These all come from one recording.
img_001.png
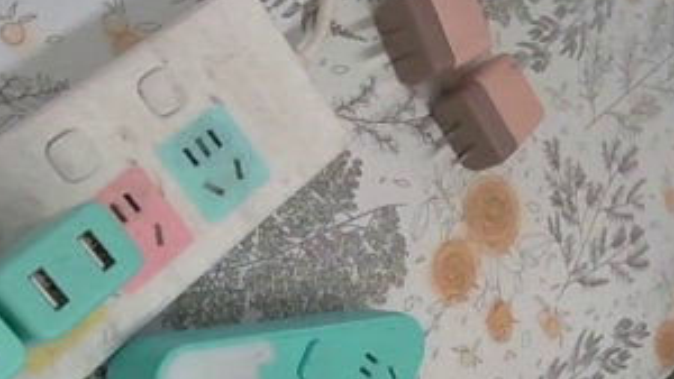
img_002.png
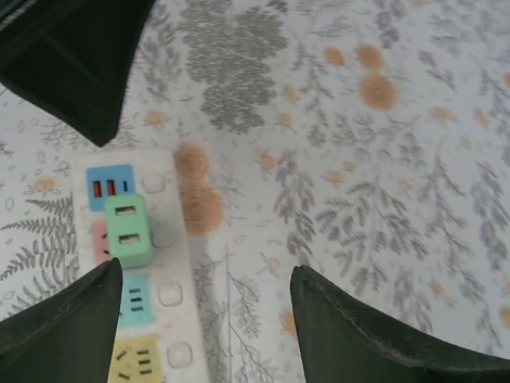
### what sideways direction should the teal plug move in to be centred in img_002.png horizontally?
right

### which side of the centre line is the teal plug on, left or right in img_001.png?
left

